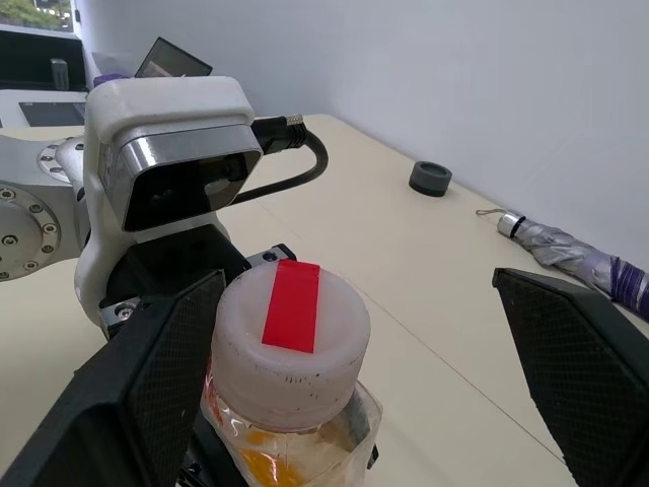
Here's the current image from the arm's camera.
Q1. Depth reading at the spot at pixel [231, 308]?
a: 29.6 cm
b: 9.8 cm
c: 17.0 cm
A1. b: 9.8 cm

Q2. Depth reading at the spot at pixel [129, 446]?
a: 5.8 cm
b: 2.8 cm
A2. a: 5.8 cm

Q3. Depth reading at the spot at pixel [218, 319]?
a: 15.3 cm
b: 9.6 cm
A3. b: 9.6 cm

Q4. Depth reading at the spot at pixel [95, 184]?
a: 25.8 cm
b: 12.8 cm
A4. b: 12.8 cm

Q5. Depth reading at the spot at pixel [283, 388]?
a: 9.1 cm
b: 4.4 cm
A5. a: 9.1 cm

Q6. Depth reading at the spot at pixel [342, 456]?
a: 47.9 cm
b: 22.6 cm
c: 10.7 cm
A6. c: 10.7 cm

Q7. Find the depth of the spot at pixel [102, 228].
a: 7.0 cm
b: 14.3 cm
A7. b: 14.3 cm

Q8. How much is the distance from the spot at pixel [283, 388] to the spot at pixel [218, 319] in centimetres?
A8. 2.2 cm

